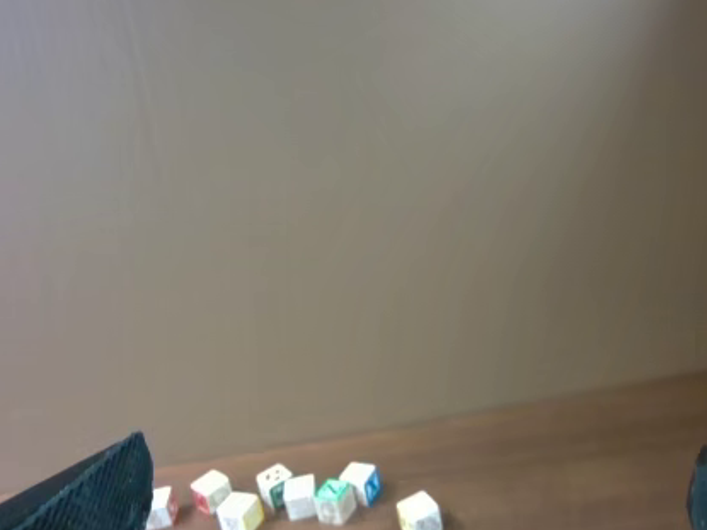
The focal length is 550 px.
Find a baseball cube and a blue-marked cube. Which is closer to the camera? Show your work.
Baseball cube: at (418, 508), depth ≈ 51.0 cm
Blue-marked cube: at (362, 476), depth ≈ 57.1 cm
Comparison: 51.0 < 57.1
Answer: baseball cube
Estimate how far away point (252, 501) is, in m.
0.555
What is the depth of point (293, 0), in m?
0.561
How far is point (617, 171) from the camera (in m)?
0.639
